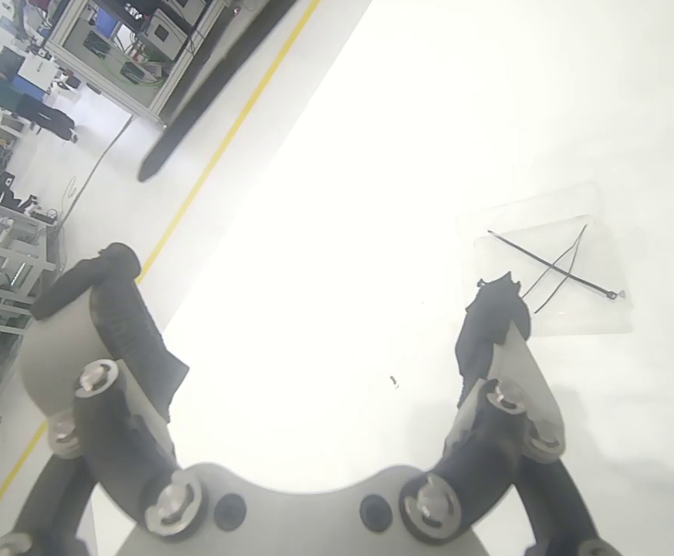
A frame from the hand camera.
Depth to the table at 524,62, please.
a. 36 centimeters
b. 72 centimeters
a.
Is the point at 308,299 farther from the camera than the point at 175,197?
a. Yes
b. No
b.
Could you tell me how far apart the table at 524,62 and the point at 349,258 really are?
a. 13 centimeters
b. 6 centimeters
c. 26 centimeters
c.
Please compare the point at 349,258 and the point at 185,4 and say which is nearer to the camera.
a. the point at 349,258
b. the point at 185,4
a.
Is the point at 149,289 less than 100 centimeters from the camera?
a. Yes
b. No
b.
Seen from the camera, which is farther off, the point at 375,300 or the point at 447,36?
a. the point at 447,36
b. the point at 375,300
a.
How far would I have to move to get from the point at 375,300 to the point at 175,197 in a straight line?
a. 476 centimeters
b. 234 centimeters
b.
